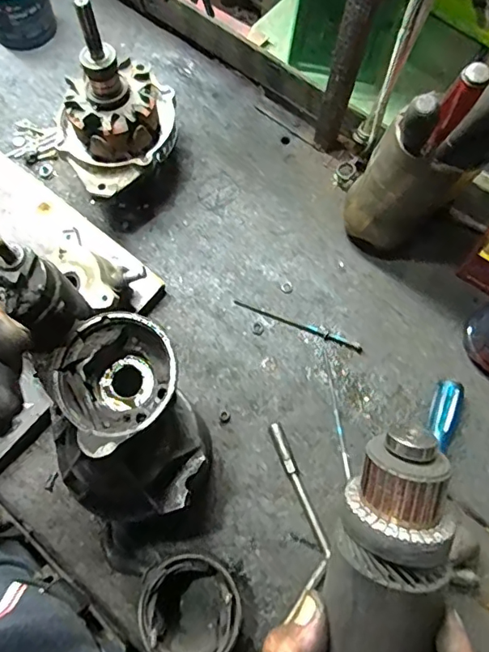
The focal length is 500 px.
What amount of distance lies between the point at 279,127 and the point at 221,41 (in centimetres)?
15.0

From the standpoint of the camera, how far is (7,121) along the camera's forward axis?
2.149 ft

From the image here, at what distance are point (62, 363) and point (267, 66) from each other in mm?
524

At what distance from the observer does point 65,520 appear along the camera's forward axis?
19.86 inches

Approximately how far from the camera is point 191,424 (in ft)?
1.299

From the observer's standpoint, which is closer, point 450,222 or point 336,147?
point 450,222

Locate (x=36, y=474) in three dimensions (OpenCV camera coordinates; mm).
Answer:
(-215, 150, 519)

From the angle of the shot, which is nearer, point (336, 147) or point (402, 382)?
point (402, 382)

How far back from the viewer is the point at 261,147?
25.59 inches

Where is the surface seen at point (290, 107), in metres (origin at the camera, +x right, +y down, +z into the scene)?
(0.062, -0.297, 0.661)

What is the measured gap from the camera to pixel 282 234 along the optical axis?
0.614m

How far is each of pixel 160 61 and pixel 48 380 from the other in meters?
0.563

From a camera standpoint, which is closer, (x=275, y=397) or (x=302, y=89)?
(x=275, y=397)

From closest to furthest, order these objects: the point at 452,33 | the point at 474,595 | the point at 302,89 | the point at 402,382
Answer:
the point at 474,595 → the point at 402,382 → the point at 302,89 → the point at 452,33

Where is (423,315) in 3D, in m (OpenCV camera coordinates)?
(0.202, -0.015, 0.591)

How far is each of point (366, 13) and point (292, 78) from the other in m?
0.196

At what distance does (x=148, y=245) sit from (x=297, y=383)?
0.787 ft

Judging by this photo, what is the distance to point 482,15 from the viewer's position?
2.506 ft

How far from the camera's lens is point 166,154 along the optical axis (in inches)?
21.67

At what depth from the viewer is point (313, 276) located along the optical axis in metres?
0.598

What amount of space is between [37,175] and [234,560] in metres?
0.512

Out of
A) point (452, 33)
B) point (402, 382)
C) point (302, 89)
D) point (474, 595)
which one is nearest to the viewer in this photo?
point (474, 595)

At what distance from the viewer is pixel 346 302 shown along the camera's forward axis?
59.0 cm
